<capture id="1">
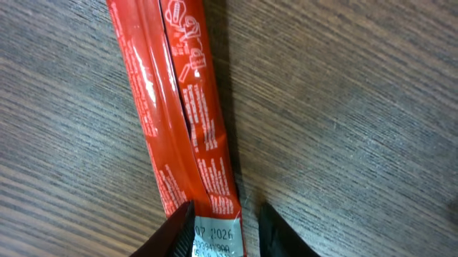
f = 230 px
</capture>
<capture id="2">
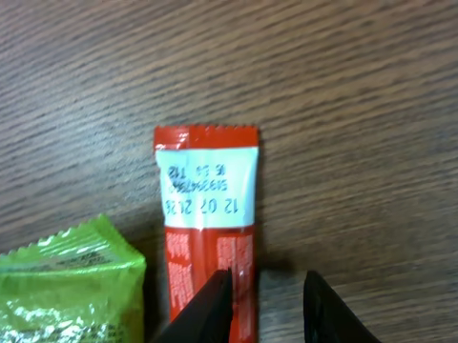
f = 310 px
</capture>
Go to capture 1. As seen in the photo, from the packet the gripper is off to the right.
